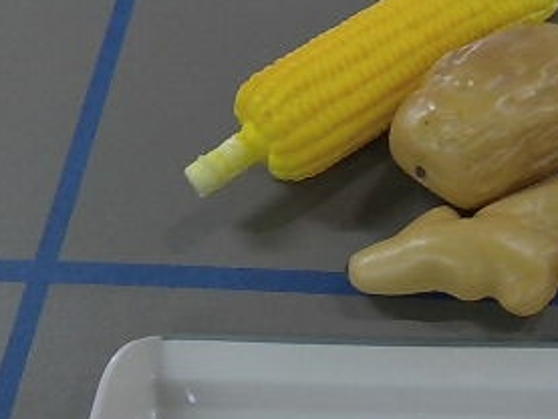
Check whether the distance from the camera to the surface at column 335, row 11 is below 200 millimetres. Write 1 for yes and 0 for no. 0
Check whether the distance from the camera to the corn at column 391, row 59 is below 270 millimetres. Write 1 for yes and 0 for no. 0
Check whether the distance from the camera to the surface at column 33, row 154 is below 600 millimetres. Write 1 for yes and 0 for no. 1
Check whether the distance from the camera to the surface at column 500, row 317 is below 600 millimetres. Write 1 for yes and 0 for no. 1
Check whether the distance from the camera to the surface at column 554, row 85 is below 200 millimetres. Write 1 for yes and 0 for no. 0
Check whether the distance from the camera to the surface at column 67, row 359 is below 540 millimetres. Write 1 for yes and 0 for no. 1
